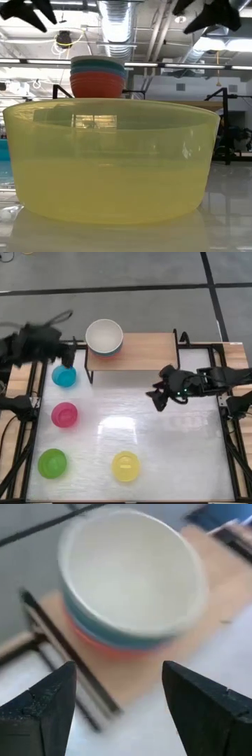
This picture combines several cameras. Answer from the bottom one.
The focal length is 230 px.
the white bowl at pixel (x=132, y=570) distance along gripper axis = 168 millimeters
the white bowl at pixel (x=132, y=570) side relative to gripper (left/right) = right
